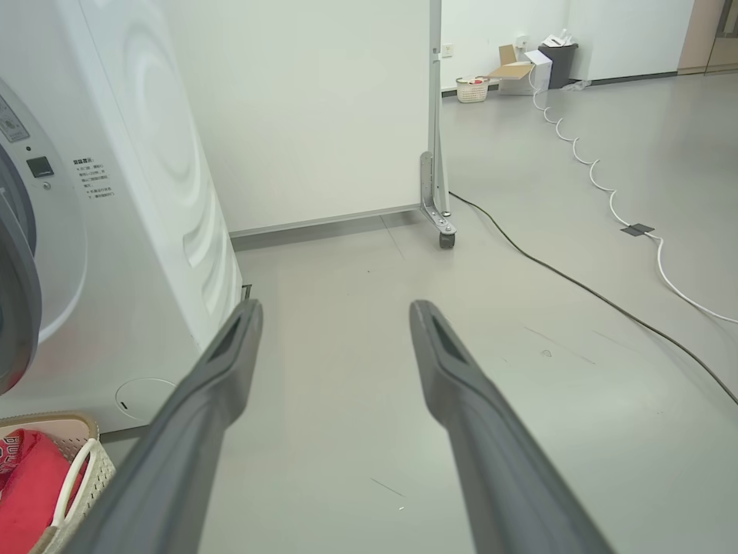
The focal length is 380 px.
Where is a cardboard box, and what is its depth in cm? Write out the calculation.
Pixel: (514, 70)
Opposite edges: (499, 67), (549, 79)
Apparent span = √((549 − 499)² + (79 − 67)²) = 51 px
Actual span ≈ 35.3 cm
Depth = focal length × actual span ÷ apparent span = 380 × 35.3 ÷ 51 = 263.0 cm
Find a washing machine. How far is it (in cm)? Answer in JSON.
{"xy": [35, 78], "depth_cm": 35.4}
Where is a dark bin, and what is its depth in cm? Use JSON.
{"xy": [558, 52], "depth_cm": 258.3}
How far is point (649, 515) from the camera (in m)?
0.45
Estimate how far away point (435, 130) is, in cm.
95.1
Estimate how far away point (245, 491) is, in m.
0.56
